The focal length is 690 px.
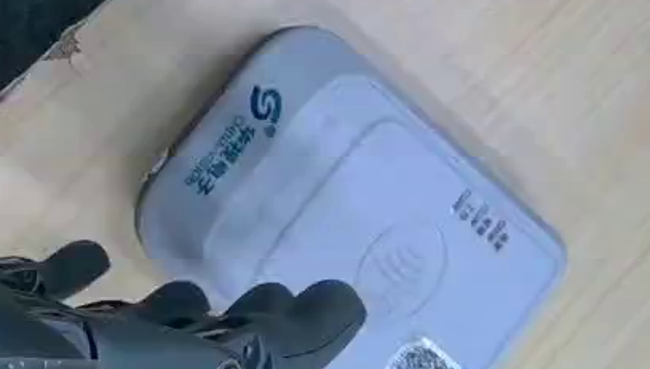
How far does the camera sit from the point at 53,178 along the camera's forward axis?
7.73 inches

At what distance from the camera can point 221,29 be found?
20.1 centimetres

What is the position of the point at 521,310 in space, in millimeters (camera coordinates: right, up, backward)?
(60, -39, -241)

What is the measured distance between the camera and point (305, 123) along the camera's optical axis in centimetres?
19.9

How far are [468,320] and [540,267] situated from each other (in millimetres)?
30

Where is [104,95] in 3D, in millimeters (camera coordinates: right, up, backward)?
(-65, 26, -195)

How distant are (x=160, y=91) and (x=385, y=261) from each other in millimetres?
84

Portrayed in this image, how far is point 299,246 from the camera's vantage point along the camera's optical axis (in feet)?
0.672

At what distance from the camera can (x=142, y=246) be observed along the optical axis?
200mm

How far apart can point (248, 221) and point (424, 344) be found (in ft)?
0.230

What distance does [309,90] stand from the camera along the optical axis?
0.647ft

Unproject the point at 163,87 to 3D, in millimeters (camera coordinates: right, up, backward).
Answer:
(-48, 29, -200)

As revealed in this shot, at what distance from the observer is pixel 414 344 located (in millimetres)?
226

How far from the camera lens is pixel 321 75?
0.198 metres

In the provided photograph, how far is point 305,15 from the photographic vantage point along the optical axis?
0.209 m

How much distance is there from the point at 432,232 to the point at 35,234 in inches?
4.73
